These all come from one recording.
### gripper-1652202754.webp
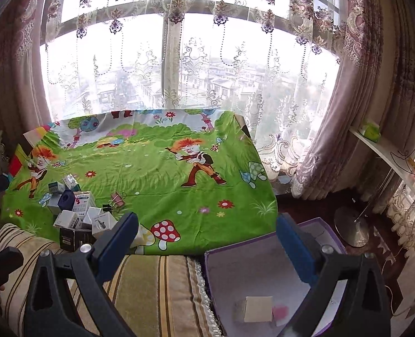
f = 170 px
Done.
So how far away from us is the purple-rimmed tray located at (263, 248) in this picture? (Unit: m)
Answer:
About 0.30 metres.
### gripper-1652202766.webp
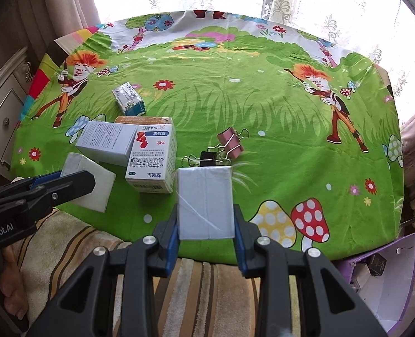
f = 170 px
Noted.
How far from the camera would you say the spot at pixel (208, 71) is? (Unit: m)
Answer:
About 0.29 metres.
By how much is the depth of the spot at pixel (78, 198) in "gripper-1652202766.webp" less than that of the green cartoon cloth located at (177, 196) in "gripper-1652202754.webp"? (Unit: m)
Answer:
0.28 metres.
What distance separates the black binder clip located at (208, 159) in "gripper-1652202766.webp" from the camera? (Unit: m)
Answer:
About 0.18 metres.
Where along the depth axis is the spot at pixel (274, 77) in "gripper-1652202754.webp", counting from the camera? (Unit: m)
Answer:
About 0.72 metres.
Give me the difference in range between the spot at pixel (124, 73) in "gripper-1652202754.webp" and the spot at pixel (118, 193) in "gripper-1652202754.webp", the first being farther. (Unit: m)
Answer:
About 0.25 metres.
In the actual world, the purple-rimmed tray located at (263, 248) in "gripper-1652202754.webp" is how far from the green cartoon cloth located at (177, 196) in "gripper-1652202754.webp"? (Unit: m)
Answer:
About 0.23 metres.
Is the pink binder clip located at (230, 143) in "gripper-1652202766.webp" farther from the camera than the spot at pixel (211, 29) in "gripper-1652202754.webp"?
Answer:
No.
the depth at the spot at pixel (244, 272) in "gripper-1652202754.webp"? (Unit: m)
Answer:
About 0.27 metres.
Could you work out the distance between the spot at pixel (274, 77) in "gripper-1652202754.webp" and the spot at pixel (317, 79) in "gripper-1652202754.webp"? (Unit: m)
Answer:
About 0.29 metres.
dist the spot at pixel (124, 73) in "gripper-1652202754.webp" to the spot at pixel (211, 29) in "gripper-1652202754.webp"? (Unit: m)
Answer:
About 0.42 metres.
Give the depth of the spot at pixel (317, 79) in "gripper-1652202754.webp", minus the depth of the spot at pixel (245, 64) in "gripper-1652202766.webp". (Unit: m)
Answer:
0.42 metres.
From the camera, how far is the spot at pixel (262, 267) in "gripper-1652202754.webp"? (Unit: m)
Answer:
About 0.28 metres.
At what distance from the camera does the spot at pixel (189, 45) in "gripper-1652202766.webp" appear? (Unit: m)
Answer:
About 0.35 metres.
